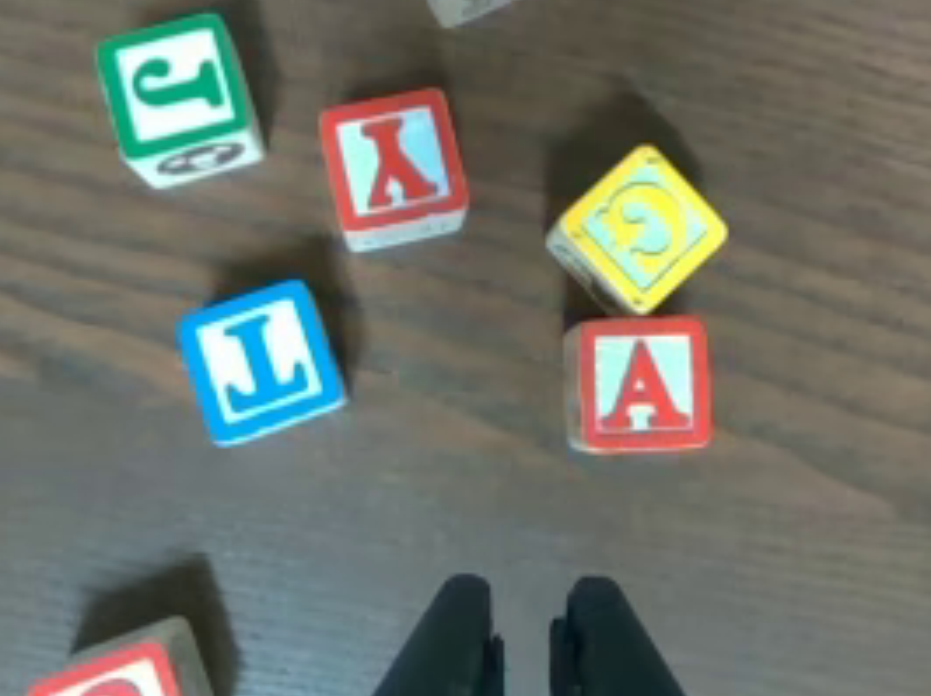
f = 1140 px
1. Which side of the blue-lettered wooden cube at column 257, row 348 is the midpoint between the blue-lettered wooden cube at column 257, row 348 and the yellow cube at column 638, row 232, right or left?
right
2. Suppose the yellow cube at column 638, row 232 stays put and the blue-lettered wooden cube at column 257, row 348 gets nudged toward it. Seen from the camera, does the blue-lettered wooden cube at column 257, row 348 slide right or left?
right
